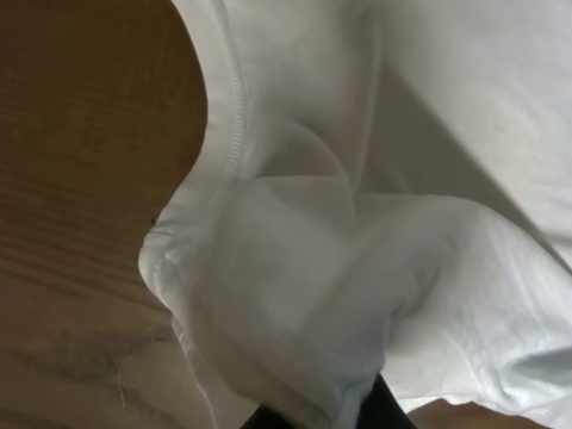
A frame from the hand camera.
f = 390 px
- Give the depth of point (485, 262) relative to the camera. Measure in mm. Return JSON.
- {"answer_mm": 215}
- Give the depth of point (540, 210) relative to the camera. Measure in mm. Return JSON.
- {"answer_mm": 218}
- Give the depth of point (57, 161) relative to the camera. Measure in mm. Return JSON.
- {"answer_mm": 225}
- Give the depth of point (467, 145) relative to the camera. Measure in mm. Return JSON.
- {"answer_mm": 219}
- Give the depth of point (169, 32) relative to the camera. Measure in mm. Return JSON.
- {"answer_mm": 223}
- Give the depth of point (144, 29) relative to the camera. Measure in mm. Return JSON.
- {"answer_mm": 223}
